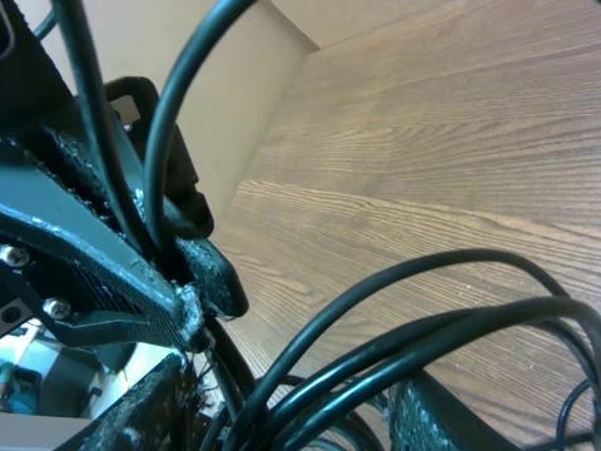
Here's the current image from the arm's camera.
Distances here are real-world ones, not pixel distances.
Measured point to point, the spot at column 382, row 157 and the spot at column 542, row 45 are 25 cm apart.
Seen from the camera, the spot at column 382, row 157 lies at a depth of 63 cm.
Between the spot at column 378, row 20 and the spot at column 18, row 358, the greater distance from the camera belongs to the spot at column 18, row 358.
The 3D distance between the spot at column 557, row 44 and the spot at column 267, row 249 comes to 54 cm.
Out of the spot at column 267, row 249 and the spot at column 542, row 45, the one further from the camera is the spot at column 267, row 249.
